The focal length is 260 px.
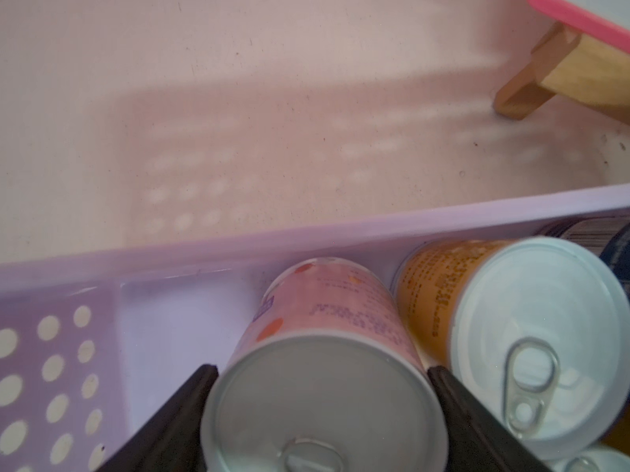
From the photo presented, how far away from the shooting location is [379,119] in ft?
0.512

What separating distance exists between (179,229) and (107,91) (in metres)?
0.082

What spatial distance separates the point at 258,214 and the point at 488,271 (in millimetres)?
112

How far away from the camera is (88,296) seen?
4.81 inches

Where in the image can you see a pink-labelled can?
[324, 318]

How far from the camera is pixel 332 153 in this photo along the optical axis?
0.154 metres

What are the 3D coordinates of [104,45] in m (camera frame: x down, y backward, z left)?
(-0.100, -0.150, 0.117)

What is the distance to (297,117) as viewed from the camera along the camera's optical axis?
0.154 m

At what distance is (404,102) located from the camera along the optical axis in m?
0.157

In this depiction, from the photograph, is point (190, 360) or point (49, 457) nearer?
point (49, 457)

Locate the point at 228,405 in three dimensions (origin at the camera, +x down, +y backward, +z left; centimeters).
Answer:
(3.9, -6.6, 2.1)

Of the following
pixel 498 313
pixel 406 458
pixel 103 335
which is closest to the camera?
pixel 406 458

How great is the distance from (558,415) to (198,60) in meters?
0.229

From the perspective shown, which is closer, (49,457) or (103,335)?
(49,457)

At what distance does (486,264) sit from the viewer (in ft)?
0.315

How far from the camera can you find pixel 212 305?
14.7 centimetres

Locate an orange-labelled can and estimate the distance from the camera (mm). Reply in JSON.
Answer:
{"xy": [536, 340], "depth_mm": 96}

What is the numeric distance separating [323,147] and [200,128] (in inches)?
2.76

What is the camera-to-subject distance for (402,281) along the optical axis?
0.460ft
